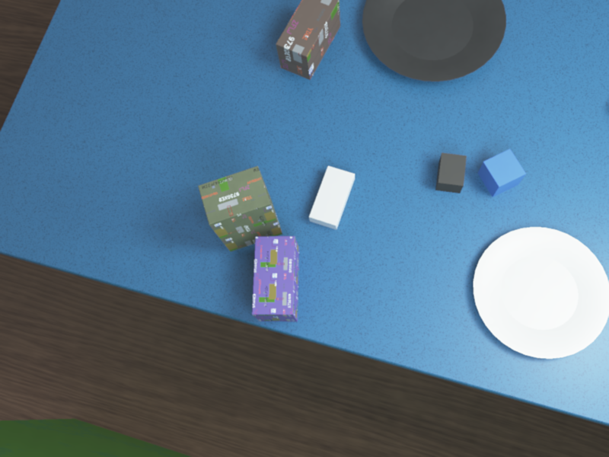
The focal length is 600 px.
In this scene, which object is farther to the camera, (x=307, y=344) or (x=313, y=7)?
(x=307, y=344)

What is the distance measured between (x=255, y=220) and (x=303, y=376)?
92.6 cm

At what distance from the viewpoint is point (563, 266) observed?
96.4 cm

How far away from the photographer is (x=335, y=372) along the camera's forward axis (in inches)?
67.88

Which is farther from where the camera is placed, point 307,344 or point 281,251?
point 307,344

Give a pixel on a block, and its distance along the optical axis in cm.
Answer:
(451, 173), 99.2 cm

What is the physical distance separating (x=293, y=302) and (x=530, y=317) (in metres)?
0.38

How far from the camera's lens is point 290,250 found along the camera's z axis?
0.93 m

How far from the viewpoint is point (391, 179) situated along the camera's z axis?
1.03 meters

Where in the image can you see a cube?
(501,173)

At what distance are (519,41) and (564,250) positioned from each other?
398mm

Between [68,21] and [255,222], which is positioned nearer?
[255,222]

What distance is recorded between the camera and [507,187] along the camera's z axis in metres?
1.00

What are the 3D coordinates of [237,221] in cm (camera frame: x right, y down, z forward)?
(-10.1, -1.1, 89.4)

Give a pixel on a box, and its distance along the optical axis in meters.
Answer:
(332,197), 1.008 meters

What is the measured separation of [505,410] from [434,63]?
1.03m

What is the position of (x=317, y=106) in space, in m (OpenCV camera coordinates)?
(0.023, -0.222, 1.088)

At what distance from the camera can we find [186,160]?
107.7 centimetres

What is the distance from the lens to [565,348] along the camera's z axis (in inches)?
36.14

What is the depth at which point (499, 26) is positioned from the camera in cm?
108.2
